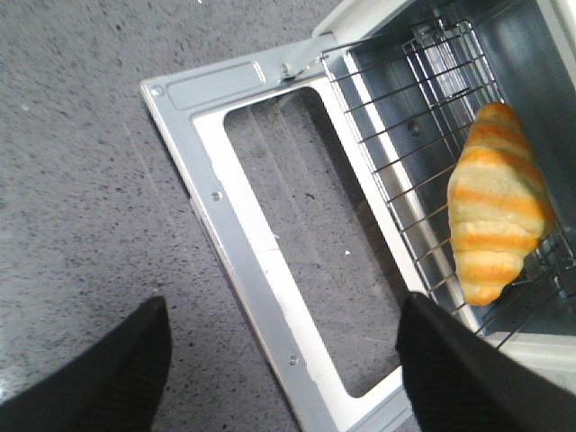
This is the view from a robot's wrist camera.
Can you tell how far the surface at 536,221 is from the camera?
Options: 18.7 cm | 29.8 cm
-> 29.8 cm
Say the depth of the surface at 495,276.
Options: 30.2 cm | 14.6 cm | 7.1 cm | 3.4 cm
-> 30.2 cm
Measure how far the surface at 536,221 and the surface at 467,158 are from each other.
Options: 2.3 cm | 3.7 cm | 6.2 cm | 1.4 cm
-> 6.2 cm
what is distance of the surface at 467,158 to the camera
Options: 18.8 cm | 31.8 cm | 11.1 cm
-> 31.8 cm
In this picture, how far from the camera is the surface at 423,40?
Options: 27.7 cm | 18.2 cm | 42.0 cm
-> 42.0 cm
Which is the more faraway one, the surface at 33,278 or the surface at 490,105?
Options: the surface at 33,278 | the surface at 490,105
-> the surface at 490,105
